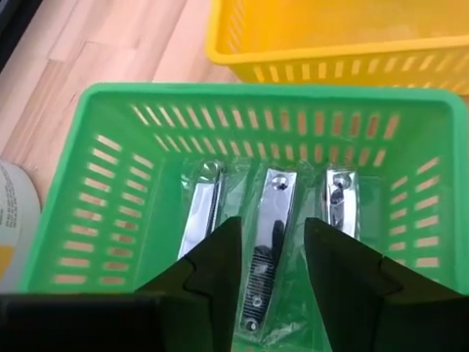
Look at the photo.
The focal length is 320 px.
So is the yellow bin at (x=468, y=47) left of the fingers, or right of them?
I'm going with right.
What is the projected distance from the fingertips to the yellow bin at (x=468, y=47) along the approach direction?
28 millimeters along the approach axis.
